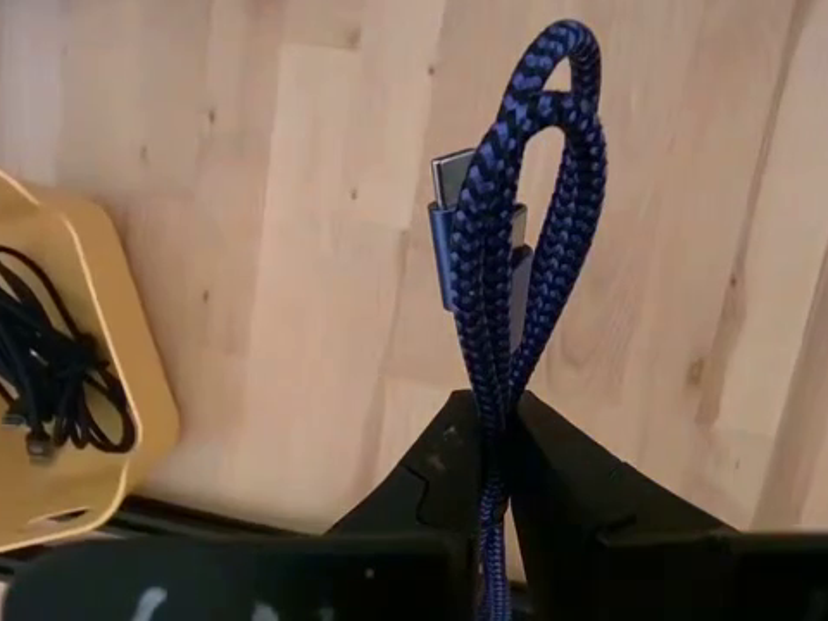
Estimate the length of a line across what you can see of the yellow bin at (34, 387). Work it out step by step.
Actual size ≈ 20.2 cm
Endpoints: (34, 187), (34, 544)
Size in the image = 544 - 187 = 357 px
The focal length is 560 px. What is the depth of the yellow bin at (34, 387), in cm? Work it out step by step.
Distance from the camera = focal length * actual size / size in the image = 560 * 20.2 / 357 = 31.7 cm
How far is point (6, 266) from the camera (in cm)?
36.2
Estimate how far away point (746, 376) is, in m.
0.33
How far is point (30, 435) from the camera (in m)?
0.36
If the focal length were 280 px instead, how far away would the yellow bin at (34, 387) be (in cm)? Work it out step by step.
Distance from the camera = focal length * actual size / size in the image = 280 * 20.2 / 357 = 15.8 cm
